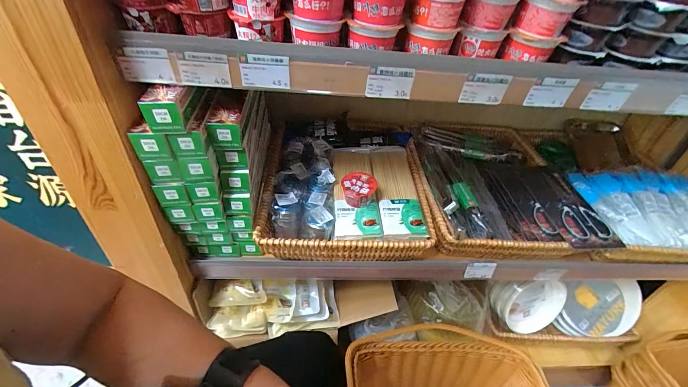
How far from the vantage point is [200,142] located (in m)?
0.410

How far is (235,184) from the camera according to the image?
0.490 meters

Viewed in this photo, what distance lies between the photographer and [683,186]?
0.715m

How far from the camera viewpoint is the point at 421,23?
0.370 meters

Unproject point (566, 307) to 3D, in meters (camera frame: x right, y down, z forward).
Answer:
(0.666, 0.340, 0.917)

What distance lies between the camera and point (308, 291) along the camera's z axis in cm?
72.7

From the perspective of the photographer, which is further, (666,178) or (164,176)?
(666,178)

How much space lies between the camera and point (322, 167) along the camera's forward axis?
2.186 ft

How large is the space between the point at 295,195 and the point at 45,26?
40.7cm

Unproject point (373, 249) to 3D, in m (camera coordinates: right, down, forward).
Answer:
(0.056, 0.105, 0.574)

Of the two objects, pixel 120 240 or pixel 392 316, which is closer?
pixel 120 240

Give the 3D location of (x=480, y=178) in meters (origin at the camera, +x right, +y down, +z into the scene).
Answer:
(0.348, -0.038, 0.783)

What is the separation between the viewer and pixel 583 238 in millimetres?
610

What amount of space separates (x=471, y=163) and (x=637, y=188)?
36.1cm

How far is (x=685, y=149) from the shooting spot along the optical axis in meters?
0.792

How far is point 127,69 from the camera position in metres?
0.377

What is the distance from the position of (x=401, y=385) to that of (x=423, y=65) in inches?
22.67

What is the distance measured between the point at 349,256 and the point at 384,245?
0.251ft

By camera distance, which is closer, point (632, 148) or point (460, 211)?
point (460, 211)

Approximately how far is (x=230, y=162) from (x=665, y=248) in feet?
2.765

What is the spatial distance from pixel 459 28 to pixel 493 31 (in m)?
0.050

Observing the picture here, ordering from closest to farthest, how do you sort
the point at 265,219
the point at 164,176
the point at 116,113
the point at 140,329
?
the point at 140,329, the point at 116,113, the point at 164,176, the point at 265,219

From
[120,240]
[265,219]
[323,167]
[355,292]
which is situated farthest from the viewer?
[355,292]
